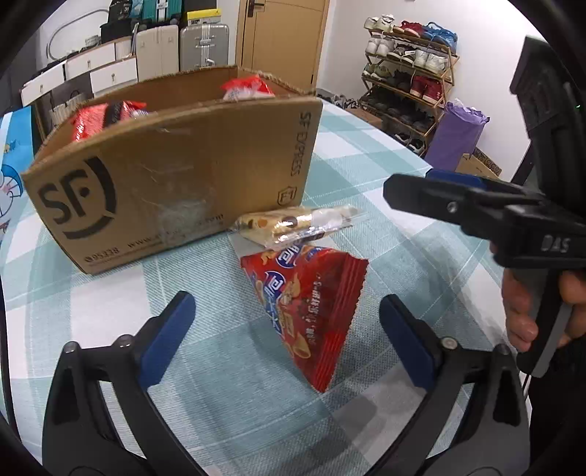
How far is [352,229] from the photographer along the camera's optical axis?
0.892ft

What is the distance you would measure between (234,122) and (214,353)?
7.13 inches

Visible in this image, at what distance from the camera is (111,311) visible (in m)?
0.163

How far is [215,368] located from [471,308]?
0.976ft

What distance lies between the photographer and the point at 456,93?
4.426 ft

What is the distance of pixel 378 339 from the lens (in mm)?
178

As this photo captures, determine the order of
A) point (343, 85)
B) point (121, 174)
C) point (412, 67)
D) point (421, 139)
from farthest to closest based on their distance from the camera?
point (343, 85) > point (421, 139) > point (412, 67) > point (121, 174)

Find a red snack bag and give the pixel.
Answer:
(311,311)

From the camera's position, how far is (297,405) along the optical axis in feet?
0.449

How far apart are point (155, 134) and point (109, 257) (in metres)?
0.129

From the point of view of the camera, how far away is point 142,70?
1471 millimetres

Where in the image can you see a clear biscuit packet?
(293, 223)

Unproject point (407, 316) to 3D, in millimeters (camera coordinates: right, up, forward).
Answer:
(55, -40, 88)

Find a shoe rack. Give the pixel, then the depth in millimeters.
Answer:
(410,81), 1563 millimeters

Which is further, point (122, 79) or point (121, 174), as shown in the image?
point (122, 79)

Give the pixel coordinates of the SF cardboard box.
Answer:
(176, 183)

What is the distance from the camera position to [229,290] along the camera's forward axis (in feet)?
0.663

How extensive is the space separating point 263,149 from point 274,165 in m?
0.022

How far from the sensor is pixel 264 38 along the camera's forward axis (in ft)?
6.968

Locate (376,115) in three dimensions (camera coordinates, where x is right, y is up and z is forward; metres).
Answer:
(0.927, 1.179, 2.000)

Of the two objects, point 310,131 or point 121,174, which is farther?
point 310,131
